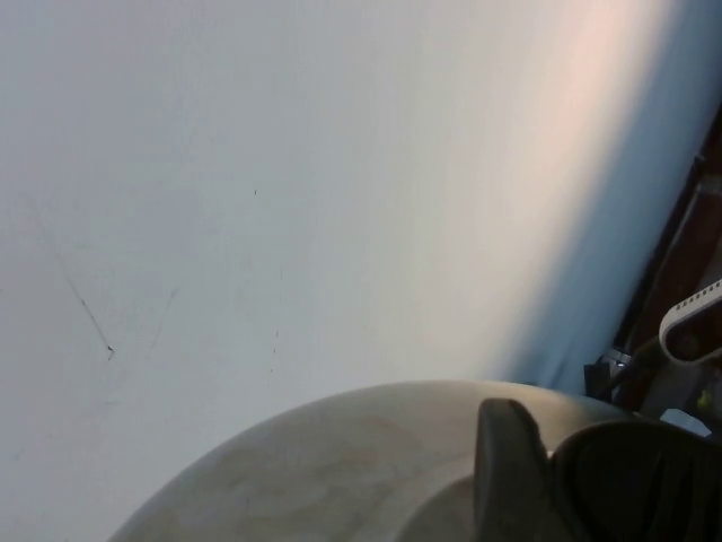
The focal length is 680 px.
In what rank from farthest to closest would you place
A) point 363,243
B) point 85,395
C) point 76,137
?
point 363,243, point 85,395, point 76,137

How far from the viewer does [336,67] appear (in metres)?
0.48

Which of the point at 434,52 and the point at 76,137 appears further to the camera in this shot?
the point at 434,52

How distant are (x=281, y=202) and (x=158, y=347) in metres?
0.14

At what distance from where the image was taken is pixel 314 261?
57.5 cm

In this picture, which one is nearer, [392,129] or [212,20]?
[212,20]

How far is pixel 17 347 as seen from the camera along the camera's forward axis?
418 mm

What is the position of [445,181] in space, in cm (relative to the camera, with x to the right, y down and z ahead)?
(8.7, -9.8, 67.2)

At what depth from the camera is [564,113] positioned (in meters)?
0.80

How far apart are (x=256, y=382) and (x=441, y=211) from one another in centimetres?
25.4

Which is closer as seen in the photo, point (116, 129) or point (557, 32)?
point (116, 129)

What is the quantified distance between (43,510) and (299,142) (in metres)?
0.33

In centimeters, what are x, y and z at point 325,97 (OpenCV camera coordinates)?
(-2.2, -13.0, 48.5)

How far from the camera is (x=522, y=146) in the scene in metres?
0.76

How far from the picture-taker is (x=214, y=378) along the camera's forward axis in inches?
22.26

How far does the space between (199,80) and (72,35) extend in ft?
0.26

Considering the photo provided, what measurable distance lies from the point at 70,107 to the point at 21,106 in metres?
0.03

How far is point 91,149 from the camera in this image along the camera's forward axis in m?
0.38

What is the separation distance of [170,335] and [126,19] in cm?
23.1

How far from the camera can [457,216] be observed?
72.9 centimetres

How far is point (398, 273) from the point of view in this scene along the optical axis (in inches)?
27.21

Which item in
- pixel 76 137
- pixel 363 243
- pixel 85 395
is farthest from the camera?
pixel 363 243

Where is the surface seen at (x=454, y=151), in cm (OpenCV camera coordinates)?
(9.4, -12.4, 65.7)
